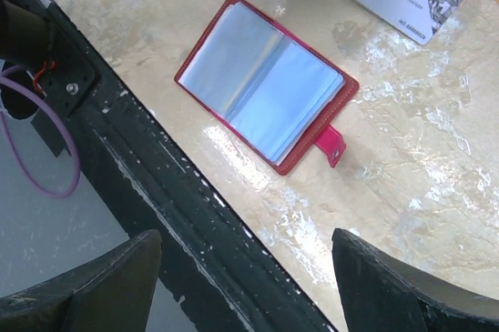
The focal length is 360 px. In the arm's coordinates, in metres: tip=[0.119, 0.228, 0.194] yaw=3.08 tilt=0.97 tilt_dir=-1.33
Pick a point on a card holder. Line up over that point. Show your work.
Card holder: pixel (262, 85)
Where the gripper would land: (328, 220)
Error right in the image: about -0.056 m
Error up in the image: about 0.124 m
Image right, in the arm's axes = (cos(yaw), sin(yaw)) = (cos(3.08), sin(3.08)) = (-0.998, 0.062)
Image up, in the arm's axes = (-sin(yaw), cos(yaw)) = (-0.062, -0.998)
Move = error right * image right + error up * image up = -0.056 * (-0.998, 0.062) + 0.124 * (-0.062, -0.998) = (0.048, -0.127) m
New position = tip + move = (0.119, 0.228) + (0.048, -0.127) = (0.167, 0.101) m
Length of the move = sqrt(0.048^2 + (-0.127)^2) = 0.136 m
Lined up to begin with (within 0.02 m)? 0.136 >= 0.02, so no
